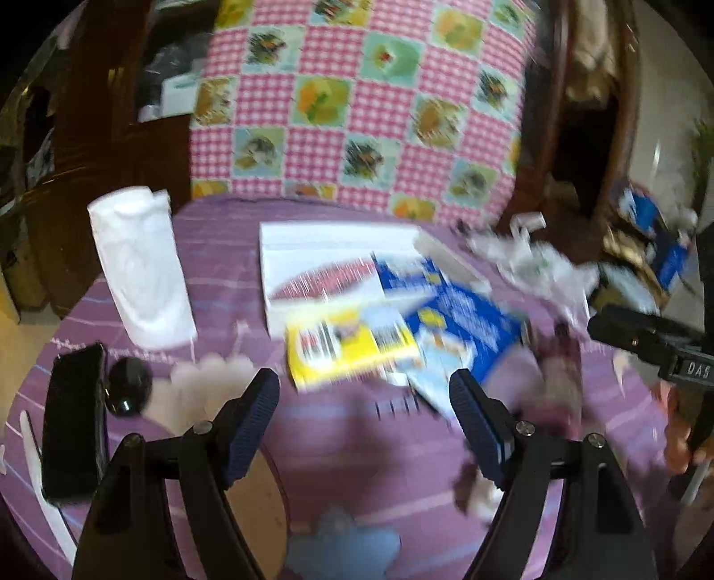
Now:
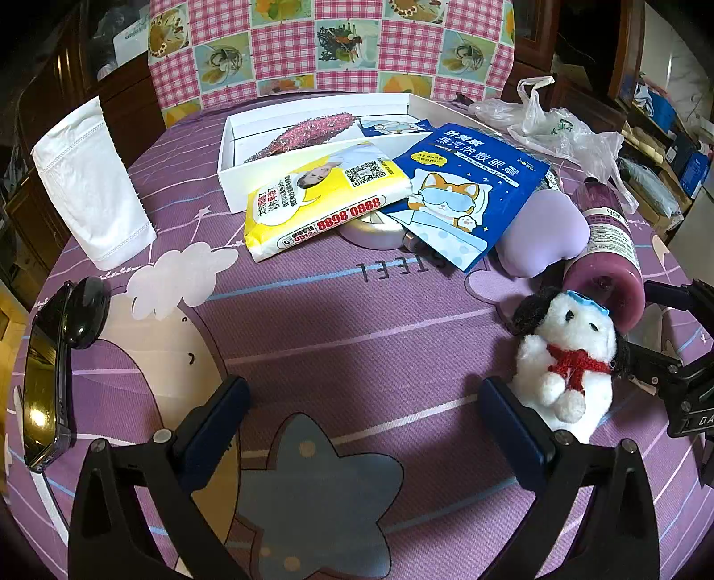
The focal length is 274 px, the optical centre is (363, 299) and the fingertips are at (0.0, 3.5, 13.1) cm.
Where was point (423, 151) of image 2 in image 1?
[427, 309]
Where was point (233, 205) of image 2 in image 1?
[273, 332]
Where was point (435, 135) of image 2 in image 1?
[437, 293]
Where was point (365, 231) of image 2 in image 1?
[380, 378]
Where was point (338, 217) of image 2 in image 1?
[366, 374]
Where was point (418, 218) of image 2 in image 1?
[420, 375]
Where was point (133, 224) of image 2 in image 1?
[179, 319]
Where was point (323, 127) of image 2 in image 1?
[351, 275]
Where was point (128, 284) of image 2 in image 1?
[172, 375]
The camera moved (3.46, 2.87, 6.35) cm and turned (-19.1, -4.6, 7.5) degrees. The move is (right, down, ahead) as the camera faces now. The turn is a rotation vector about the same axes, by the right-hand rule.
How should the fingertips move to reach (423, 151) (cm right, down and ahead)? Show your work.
In image 1: (427, 309)
Lens distortion: too large to triangulate
Estimated depth ≈ 18.4 cm
Right of the camera ≈ 4.6 cm
Down from the camera ≈ -11.3 cm
Offset = (right, down, depth) - fingertips = (4.6, -11.3, 18.4) - (0.0, 3.5, 13.1) = (4.6, -14.8, 5.3) cm
Between the fingers? no
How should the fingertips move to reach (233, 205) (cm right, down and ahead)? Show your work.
In image 1: (273, 332)
Lens distortion: too large to triangulate
Estimated depth ≈ 18.4 cm
Right of the camera ≈ -9.9 cm
Down from the camera ≈ -7.1 cm
Offset = (right, down, depth) - fingertips = (-9.9, -7.1, 18.4) - (0.0, 3.5, 13.1) = (-9.9, -10.6, 5.3) cm
Between the fingers? no
